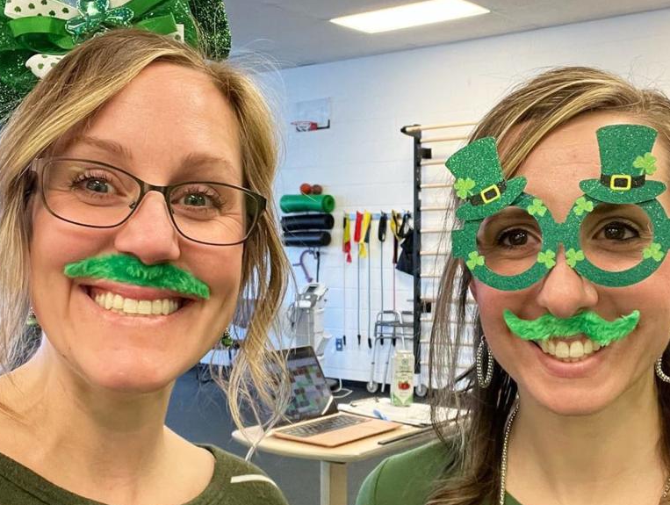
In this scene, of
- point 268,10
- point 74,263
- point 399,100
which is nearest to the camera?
point 74,263

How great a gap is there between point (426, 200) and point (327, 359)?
174 centimetres

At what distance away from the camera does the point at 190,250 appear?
3.13 ft

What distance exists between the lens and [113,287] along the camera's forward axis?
2.98 ft

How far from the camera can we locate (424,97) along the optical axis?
6.90 m

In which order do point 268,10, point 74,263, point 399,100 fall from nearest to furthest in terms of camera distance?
point 74,263, point 268,10, point 399,100

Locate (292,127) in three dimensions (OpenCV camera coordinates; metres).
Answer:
(-0.38, -1.10, 7.68)

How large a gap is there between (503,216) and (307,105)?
6715mm

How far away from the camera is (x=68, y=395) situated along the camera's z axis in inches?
38.3

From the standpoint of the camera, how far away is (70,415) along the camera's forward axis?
0.97 meters

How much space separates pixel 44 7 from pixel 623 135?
27.7 inches

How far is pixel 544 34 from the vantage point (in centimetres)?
629

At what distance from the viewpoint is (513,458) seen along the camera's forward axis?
113 centimetres

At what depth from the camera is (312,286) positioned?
6989mm

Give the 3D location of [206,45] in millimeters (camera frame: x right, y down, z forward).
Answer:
(-170, -273, 1148)

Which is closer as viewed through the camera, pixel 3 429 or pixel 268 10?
pixel 3 429

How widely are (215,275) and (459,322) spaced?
0.41 m

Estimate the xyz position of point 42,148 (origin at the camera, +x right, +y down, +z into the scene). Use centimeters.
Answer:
(-31, -11, 92)

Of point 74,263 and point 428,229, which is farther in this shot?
point 428,229

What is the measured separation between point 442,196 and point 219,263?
5658 millimetres

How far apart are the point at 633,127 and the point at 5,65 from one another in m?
0.76

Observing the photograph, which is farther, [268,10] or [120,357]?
[268,10]

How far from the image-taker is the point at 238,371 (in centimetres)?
118
